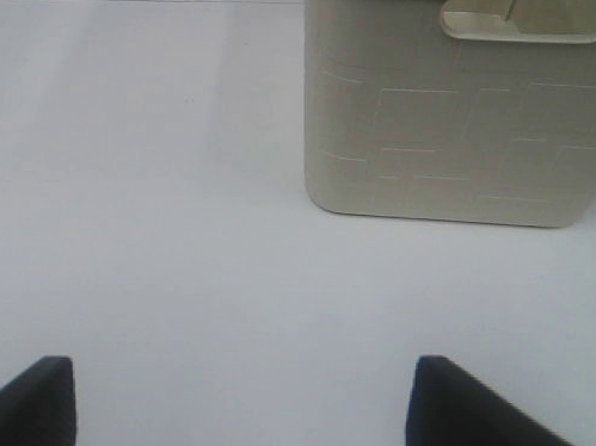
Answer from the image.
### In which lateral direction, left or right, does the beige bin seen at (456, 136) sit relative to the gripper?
Right

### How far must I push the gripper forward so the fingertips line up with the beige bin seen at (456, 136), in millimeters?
295 millimeters

